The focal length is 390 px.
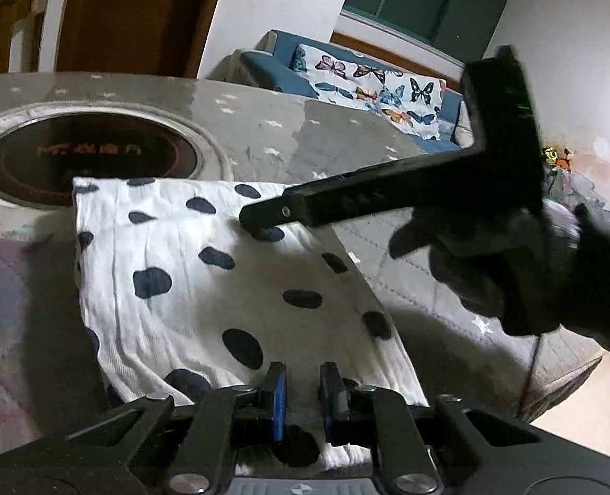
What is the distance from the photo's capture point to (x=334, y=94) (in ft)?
6.982

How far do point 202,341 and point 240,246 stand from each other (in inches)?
3.04

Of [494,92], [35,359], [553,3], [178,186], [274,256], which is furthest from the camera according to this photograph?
[553,3]

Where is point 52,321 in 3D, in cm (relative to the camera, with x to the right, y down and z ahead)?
(-13.3, 3.6, 17.1)

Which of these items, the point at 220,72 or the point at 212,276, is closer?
the point at 212,276

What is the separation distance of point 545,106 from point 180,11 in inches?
116.84

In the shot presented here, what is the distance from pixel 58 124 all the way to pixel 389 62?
3041 millimetres

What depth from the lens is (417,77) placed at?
241.9cm

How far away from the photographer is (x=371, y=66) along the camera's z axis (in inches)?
89.55

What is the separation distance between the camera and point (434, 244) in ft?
0.797

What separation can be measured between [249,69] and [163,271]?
1.869 m

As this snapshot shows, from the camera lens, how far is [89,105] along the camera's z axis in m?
0.427

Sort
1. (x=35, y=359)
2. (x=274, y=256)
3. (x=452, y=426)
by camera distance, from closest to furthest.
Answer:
(x=452, y=426), (x=35, y=359), (x=274, y=256)

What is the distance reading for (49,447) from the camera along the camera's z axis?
0.064 m

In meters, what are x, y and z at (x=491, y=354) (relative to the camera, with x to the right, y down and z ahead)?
(0.145, 0.080, 0.269)

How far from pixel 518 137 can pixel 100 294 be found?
207mm

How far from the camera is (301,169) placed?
432mm

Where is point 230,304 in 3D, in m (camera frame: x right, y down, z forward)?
(-0.035, 0.026, 0.178)

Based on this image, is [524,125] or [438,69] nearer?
[524,125]

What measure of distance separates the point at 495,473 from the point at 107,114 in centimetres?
50.2

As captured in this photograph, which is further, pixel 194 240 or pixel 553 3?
pixel 553 3

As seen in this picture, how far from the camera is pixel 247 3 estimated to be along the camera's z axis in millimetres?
1942

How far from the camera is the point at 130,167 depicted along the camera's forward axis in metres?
0.331
